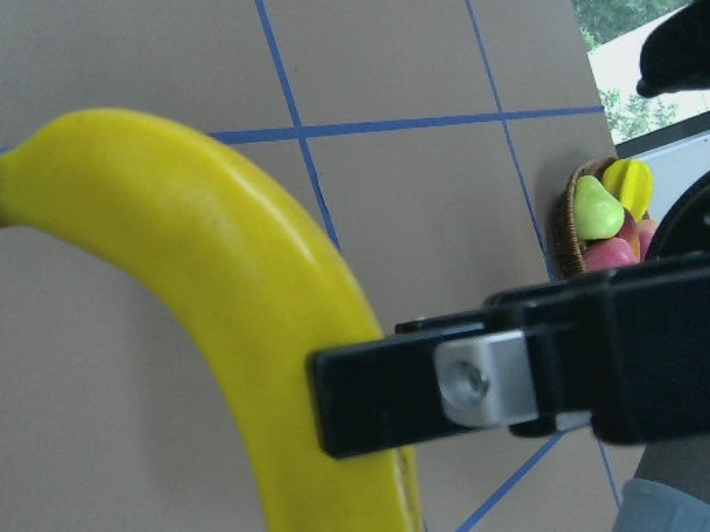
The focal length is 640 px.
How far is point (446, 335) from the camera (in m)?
0.119
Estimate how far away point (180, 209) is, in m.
0.131
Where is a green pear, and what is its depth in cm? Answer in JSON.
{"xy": [598, 213], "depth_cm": 81.2}
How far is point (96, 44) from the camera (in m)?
0.431
